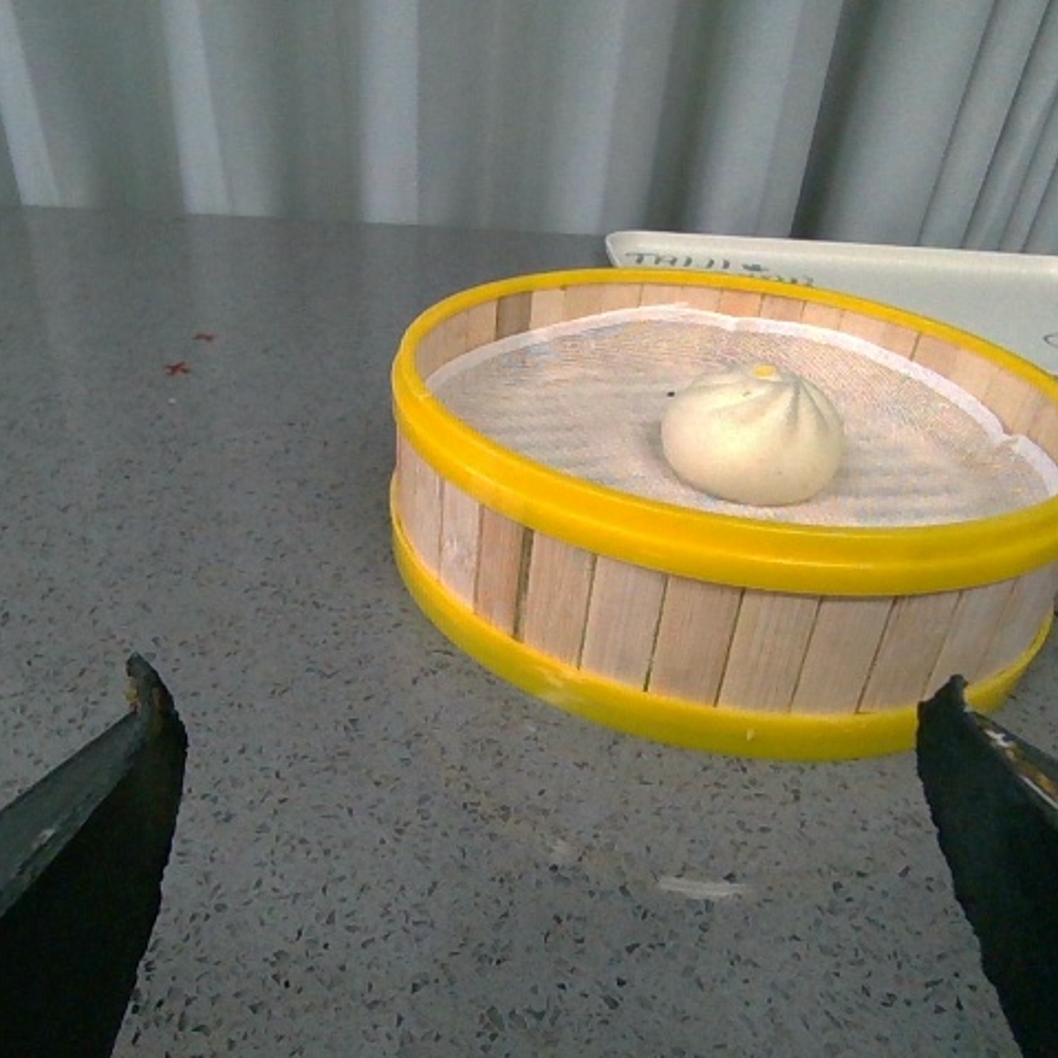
**Question:** How much is the width of the cream-white bun, in inches?
**Answer:** For the cream-white bun, the width is 2.2 inches.

**Question:** Estimate the distance from the camera to the yellow-rimmed wooden-slat steamer basket. Give it in inches.
**Answer:** The yellow-rimmed wooden-slat steamer basket is at a depth of 8.2 inches.

**Question:** Quick check: how far is the yellow-rimmed wooden-slat steamer basket seen at (682, 627) from the cream-white bun seen at (752, 435), in inches?
**Answer:** The actual distance between the yellow-rimmed wooden-slat steamer basket seen at (682, 627) and the cream-white bun seen at (752, 435) is close to 3.5 inches.

